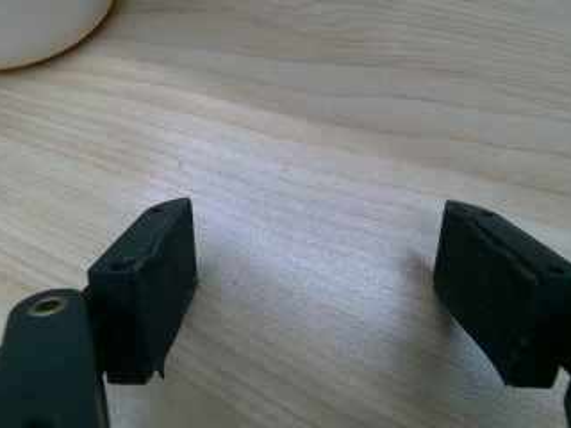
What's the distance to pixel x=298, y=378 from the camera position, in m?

0.096 m

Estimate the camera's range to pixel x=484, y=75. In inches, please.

5.8 in

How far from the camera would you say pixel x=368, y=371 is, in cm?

9.7 cm

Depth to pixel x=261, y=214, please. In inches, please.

4.6 in

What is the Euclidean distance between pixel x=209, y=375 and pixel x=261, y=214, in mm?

47 mm

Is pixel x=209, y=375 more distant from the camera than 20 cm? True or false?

false

